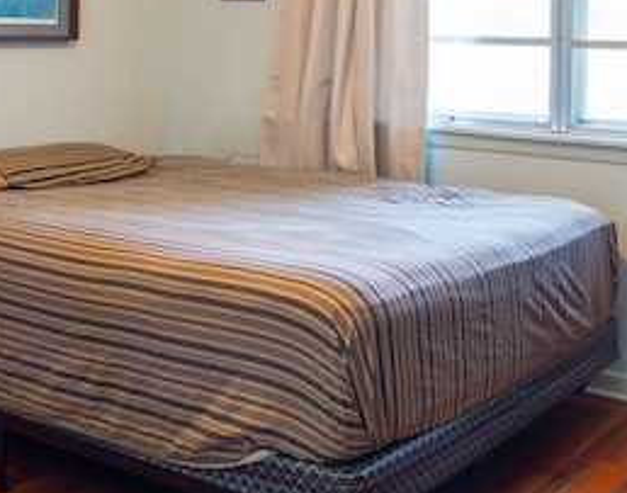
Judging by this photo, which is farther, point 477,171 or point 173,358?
point 477,171

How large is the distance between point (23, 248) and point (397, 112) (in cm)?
150

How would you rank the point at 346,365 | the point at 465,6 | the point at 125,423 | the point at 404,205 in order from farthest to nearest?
the point at 465,6 → the point at 404,205 → the point at 125,423 → the point at 346,365

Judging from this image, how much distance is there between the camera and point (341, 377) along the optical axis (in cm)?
219

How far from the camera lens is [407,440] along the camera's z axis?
2.36 m

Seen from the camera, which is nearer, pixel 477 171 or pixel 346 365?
pixel 346 365

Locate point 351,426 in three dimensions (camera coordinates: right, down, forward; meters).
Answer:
(0.08, 0.37, 2.19)

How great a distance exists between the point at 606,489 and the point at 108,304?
1.42 metres

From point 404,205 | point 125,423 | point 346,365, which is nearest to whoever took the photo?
point 346,365

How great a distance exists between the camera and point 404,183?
364 cm

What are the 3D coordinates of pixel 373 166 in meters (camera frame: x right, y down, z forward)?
(0.23, -0.30, 3.89)

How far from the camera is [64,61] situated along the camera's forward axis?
4.34 metres

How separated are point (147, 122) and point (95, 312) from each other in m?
2.15

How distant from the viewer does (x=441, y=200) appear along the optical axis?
3332 millimetres

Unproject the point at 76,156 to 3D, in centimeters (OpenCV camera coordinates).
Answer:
(-84, -34, 392)

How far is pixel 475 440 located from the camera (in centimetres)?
259

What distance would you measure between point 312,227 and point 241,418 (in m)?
0.72

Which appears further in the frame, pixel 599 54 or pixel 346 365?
pixel 599 54

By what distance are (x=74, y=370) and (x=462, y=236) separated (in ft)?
3.39

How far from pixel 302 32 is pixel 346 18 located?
237mm

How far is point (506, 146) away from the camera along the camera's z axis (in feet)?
12.1

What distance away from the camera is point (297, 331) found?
2.25 meters

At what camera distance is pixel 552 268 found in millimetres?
2881
